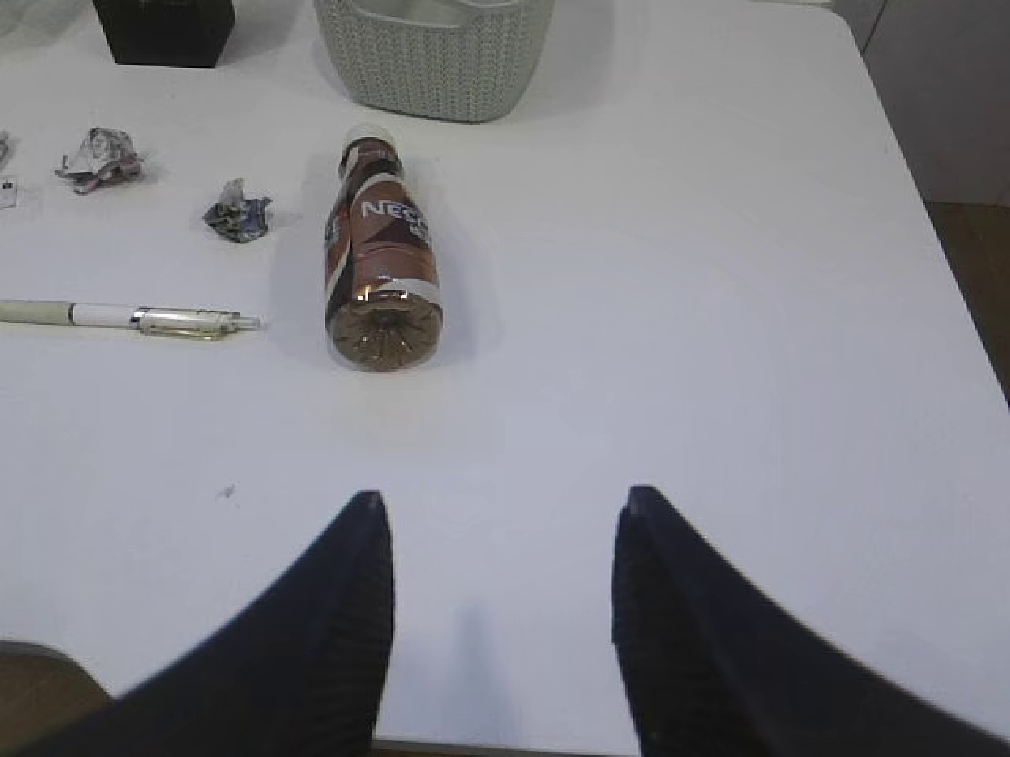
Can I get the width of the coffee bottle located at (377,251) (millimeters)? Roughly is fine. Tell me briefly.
54 mm, roughly.
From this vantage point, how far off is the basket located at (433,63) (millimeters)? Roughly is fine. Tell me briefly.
About 496 mm.
